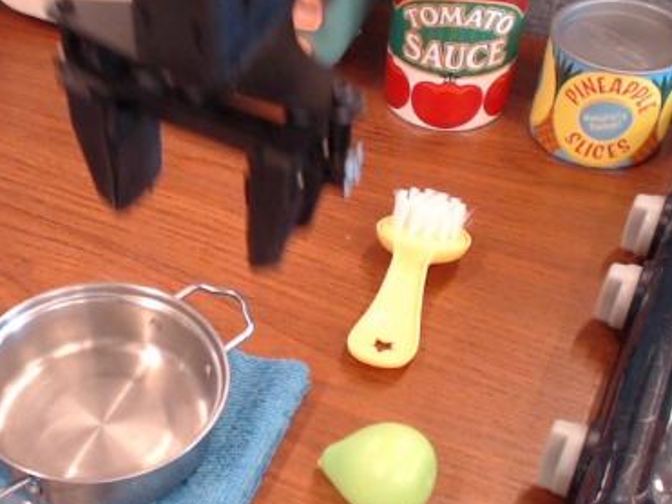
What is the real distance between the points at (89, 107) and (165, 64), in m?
0.04
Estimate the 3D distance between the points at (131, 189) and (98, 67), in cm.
4.6
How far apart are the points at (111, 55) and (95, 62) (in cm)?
0.5
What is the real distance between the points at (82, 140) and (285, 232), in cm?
7.2
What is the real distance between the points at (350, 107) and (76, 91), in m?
0.09
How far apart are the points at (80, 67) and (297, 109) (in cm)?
7.5
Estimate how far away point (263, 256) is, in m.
0.33
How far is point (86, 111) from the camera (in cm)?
33.1
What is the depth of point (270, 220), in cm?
31.7
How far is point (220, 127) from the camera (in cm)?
31.7
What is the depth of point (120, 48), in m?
0.31
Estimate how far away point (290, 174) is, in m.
0.30
